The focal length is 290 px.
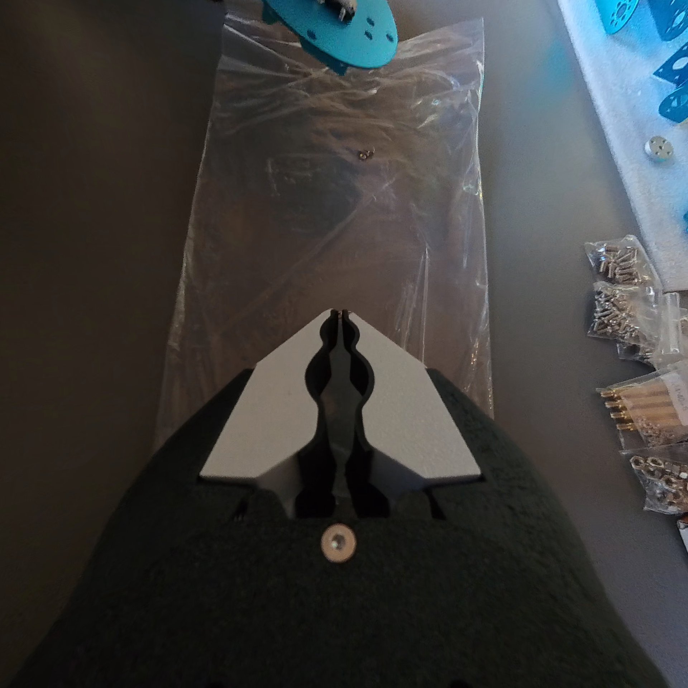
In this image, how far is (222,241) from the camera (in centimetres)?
16.2

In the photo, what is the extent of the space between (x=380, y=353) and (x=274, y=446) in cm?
5.0

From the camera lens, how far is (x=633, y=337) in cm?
17.6

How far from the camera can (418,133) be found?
197mm

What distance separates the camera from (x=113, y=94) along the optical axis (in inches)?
6.82

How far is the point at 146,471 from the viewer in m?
0.065

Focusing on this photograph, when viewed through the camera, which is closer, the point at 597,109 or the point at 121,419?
the point at 121,419

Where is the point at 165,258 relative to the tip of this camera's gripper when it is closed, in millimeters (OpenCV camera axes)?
(-95, -31, 4)

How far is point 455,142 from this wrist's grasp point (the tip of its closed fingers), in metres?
0.148

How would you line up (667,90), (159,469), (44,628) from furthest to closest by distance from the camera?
(667,90) → (44,628) → (159,469)

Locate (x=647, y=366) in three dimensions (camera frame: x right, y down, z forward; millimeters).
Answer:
(190, 14, 181)

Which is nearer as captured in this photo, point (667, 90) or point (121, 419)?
point (121, 419)

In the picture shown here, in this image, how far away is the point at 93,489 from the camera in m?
0.128

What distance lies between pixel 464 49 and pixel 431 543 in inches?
11.41

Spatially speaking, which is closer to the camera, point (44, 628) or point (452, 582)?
point (452, 582)

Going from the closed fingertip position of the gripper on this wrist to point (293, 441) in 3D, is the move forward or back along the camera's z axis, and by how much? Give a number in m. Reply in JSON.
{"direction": "back", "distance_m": 0.081}

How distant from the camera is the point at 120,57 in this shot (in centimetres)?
17.9

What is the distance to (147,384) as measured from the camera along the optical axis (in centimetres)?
14.1

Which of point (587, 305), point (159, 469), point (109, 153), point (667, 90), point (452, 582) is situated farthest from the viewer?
point (667, 90)

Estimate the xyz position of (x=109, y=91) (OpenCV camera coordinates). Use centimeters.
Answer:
(-14.1, -15.1, 17.3)

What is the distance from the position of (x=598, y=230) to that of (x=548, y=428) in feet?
0.476

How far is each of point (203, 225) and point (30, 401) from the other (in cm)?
11.7

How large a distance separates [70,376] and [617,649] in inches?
7.73

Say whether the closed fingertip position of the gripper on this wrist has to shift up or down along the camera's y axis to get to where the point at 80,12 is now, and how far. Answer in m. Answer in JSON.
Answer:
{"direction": "up", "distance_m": 0.195}

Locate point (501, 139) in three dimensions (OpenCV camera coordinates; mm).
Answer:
(113, -147, 207)

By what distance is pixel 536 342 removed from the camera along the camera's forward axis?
0.175 meters

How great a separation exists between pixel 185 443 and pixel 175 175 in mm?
166
